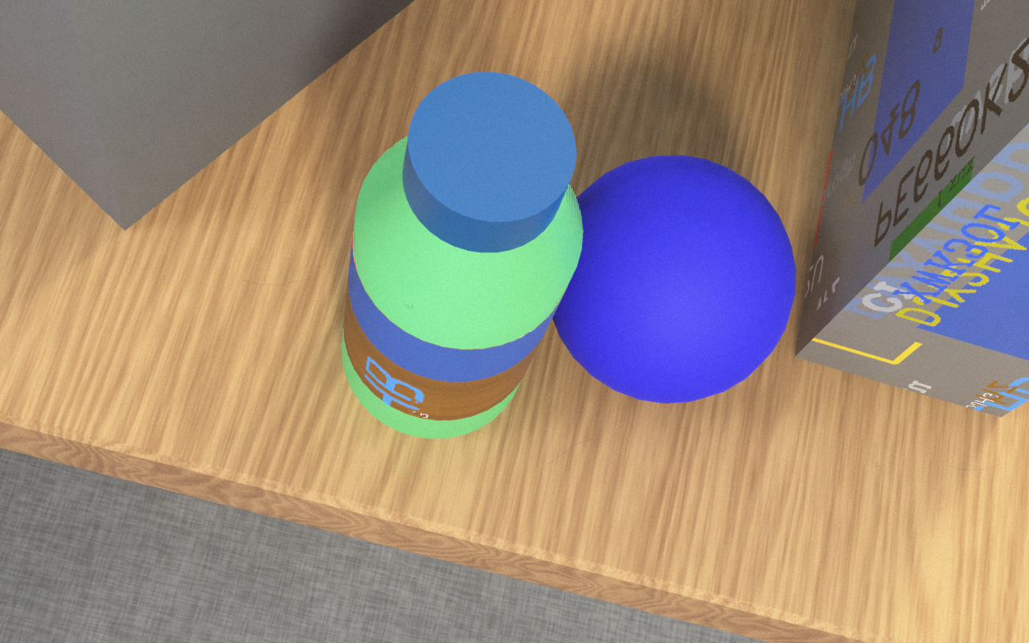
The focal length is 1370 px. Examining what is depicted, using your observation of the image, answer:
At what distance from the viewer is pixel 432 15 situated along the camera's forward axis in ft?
1.226

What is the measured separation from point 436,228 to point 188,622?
2.458 ft

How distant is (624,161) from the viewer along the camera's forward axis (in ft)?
1.201

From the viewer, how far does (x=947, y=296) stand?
0.304 metres

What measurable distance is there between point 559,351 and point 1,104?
151 mm

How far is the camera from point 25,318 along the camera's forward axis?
32.5 centimetres

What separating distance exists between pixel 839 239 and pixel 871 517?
69mm

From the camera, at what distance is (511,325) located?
26.5cm

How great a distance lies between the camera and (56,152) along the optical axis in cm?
33.2

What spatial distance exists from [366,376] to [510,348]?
0.046 meters

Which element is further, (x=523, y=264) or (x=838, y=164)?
(x=838, y=164)

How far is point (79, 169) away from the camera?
327 mm

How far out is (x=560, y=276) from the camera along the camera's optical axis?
266 millimetres

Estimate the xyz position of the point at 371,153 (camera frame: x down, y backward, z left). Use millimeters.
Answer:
(-44, -355, 37)

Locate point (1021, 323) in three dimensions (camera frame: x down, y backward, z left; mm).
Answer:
(0, -307, -113)

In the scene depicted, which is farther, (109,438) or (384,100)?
(384,100)

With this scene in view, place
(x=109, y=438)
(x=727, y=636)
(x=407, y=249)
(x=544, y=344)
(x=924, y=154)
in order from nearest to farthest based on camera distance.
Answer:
1. (x=407, y=249)
2. (x=924, y=154)
3. (x=109, y=438)
4. (x=544, y=344)
5. (x=727, y=636)
